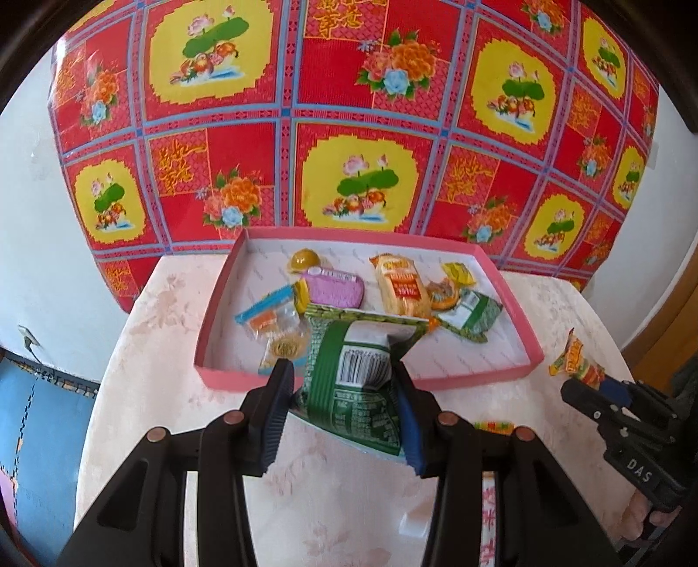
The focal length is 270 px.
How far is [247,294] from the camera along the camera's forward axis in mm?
237

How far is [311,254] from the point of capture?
262 mm

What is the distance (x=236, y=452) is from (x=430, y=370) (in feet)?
0.566

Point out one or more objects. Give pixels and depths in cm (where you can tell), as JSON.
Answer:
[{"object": "green packet", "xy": [473, 312], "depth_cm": 21.3}, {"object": "pink-printed bag", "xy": [491, 519]}, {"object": "purple tin", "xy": [335, 292], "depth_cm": 22.6}, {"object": "red floral cloth", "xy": [358, 109], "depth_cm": 18.8}, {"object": "orange packet", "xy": [399, 288], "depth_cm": 23.3}, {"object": "gummy packet", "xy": [574, 362]}]

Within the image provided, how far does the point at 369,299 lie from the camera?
0.248 meters

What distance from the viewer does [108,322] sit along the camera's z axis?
35.2cm

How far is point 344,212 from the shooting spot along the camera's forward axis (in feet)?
0.864

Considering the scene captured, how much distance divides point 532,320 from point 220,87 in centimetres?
40.1

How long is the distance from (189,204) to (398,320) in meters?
0.242

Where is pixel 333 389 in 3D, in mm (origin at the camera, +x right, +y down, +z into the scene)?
(-2, 31, 88)

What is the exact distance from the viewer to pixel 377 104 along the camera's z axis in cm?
18.4

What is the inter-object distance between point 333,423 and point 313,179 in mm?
216

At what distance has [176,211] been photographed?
0.773ft

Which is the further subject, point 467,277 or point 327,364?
point 467,277

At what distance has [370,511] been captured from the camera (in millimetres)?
123

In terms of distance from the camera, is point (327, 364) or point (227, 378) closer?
point (327, 364)

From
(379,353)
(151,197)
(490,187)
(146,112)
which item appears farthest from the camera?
(490,187)

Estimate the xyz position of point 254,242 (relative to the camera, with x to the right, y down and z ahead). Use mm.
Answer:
(-90, -60, 274)
